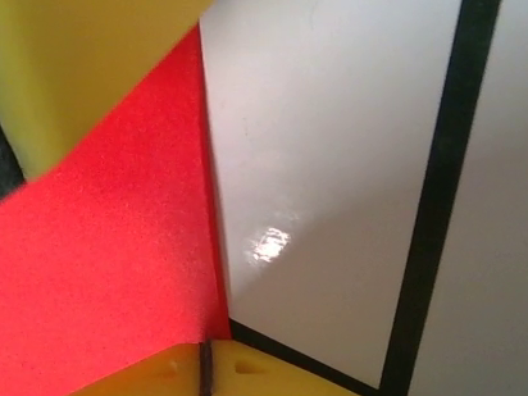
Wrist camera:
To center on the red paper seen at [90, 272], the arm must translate left.
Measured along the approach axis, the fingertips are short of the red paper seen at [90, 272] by 2.3 cm.
